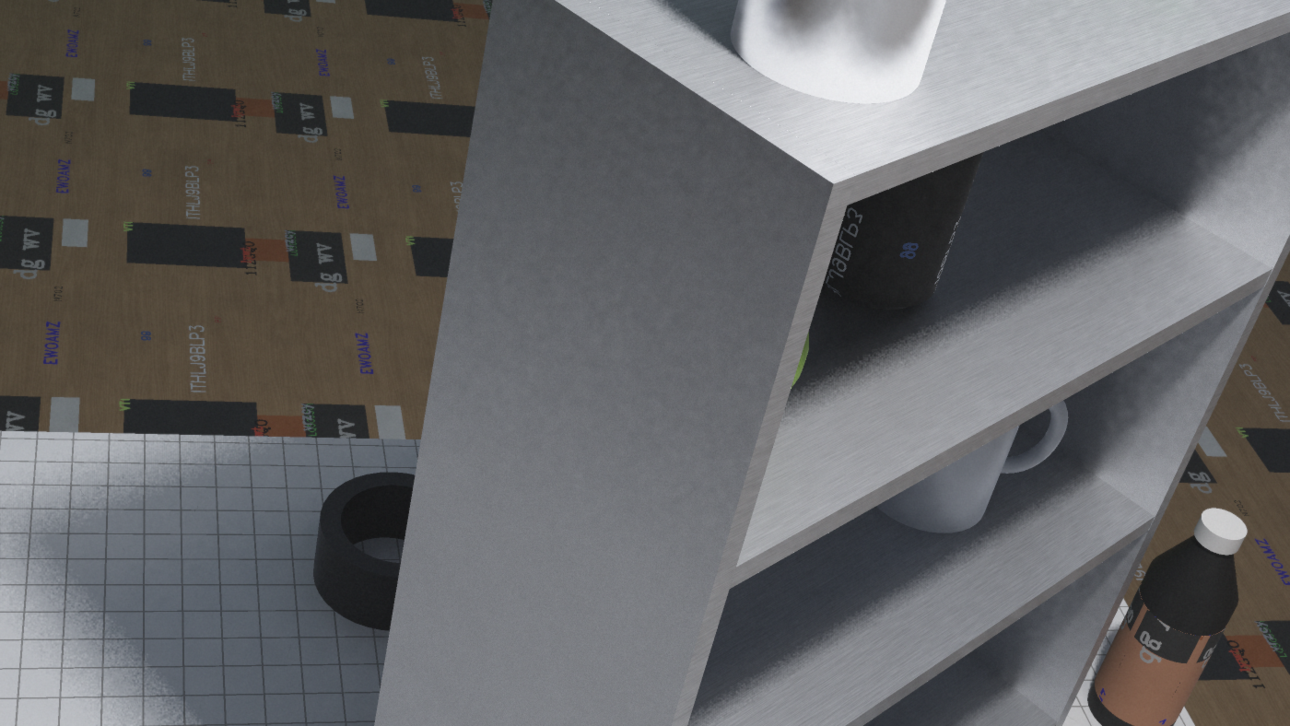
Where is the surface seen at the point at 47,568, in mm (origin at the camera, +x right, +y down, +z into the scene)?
(-384, 132, 1201)

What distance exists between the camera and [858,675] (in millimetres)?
983

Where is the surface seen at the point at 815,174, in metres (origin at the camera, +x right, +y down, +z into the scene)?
(0.058, -0.064, 0.638)

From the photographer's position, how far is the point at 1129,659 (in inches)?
48.95

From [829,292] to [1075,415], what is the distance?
0.303m

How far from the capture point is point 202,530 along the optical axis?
125.7 cm

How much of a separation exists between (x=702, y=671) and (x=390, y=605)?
461 mm

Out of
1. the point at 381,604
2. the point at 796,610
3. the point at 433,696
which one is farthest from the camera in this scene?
the point at 381,604

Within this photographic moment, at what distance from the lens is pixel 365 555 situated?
1.199 meters

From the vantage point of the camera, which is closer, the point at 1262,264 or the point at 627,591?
the point at 627,591

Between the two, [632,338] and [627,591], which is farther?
[627,591]

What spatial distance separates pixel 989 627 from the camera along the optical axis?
1.034 m

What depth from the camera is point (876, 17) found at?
0.666 metres

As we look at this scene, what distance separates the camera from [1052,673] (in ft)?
4.079

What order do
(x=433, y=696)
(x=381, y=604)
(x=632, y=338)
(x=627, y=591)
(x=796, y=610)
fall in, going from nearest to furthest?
(x=632, y=338)
(x=627, y=591)
(x=433, y=696)
(x=796, y=610)
(x=381, y=604)

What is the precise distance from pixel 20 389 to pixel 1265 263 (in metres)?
1.669

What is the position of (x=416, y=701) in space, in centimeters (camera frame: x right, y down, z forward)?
(-11.5, 17.0, 93.5)

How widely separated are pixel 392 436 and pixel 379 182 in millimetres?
600

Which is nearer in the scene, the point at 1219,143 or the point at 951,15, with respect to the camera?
the point at 951,15

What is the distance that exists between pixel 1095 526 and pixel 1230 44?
0.391 meters

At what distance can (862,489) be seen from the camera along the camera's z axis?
807mm

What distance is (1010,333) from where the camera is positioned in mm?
931

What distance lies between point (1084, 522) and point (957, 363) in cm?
27.2
